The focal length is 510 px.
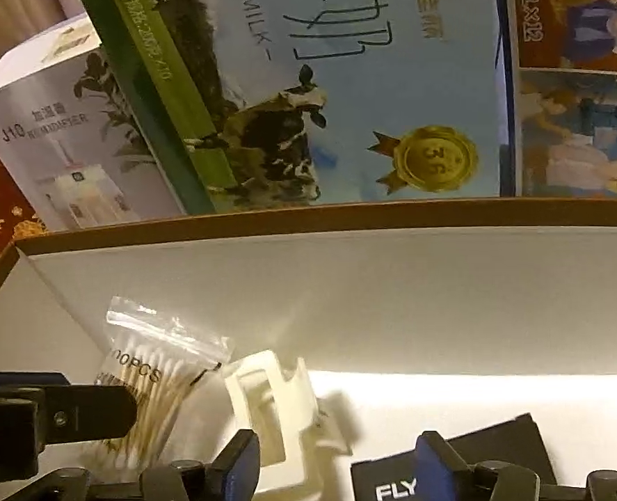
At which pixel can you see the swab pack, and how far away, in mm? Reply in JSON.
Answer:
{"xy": [151, 386], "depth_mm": 238}

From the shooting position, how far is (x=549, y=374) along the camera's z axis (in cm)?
23.7

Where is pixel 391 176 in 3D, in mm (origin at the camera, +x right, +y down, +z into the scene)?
(47, -43, 293)

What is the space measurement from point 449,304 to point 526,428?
0.205ft

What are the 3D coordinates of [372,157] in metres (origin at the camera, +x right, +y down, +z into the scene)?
(0.035, -0.052, 0.286)

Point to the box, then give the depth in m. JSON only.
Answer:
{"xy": [353, 226], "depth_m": 0.199}

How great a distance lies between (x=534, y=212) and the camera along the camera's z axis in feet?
0.571

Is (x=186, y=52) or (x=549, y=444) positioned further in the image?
(x=186, y=52)

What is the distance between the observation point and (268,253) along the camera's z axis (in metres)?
0.218

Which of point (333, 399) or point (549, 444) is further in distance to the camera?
point (333, 399)

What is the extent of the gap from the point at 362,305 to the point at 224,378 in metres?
0.086

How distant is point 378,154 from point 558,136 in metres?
0.113

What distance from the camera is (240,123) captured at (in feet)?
0.933

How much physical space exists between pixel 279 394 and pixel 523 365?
121 mm

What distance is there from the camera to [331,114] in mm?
270

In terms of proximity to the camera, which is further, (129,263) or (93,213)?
(93,213)

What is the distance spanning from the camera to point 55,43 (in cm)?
29.1

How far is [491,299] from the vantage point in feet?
0.683

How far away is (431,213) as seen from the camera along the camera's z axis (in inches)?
7.35
